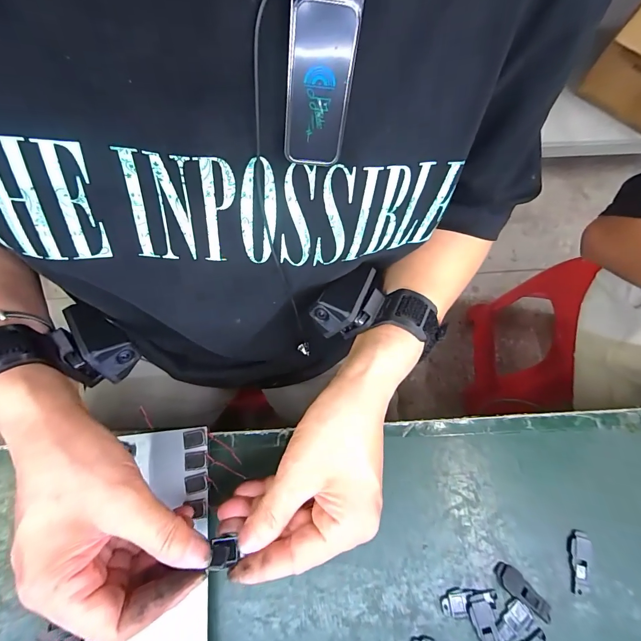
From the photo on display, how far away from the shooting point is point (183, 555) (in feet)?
0.652

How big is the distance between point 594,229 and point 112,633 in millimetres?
567

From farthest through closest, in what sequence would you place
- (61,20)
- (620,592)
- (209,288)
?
(620,592) → (209,288) → (61,20)

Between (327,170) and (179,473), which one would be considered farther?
(179,473)

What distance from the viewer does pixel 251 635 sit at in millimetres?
249

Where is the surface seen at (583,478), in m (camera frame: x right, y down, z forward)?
(0.211, 0.127, 0.286)

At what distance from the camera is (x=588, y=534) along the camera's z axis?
0.891 feet

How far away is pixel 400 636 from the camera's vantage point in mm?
251

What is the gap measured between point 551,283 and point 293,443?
74.1 centimetres

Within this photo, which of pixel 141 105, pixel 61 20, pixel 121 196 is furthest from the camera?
pixel 121 196

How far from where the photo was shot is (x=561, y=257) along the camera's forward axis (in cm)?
114.5

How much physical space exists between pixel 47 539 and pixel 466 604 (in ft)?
0.885

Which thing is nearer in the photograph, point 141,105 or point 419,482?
point 141,105

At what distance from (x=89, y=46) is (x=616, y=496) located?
432mm

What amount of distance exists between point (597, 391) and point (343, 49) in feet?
2.123

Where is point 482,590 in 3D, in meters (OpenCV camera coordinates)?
(0.117, 0.196, 0.259)

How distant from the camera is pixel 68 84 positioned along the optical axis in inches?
5.44

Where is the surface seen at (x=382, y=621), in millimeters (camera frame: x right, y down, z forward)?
(44, 214, 254)

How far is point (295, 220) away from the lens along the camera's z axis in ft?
0.635

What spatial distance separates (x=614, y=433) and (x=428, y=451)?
15.8 centimetres

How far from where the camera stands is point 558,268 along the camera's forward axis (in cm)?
72.9

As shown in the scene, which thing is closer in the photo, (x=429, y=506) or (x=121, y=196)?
(x=121, y=196)

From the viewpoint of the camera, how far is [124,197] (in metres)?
0.176
